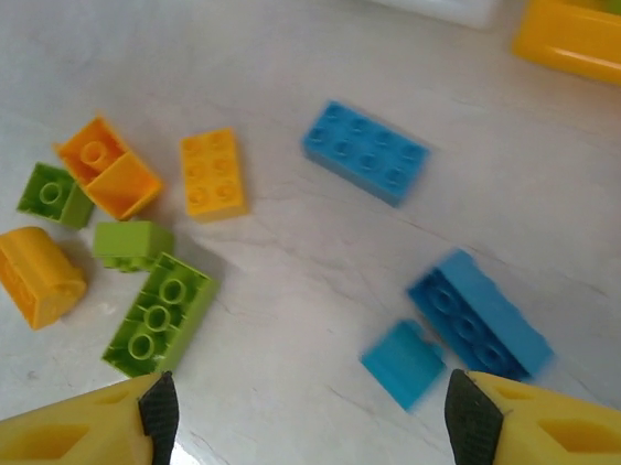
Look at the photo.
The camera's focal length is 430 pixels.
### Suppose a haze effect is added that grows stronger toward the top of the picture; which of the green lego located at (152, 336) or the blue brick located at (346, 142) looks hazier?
the blue brick

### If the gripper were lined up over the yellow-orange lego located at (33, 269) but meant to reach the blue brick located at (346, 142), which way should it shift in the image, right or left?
right

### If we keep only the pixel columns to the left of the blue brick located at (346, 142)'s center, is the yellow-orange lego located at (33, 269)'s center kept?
yes

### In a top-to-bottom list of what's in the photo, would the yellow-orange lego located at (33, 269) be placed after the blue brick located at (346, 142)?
yes

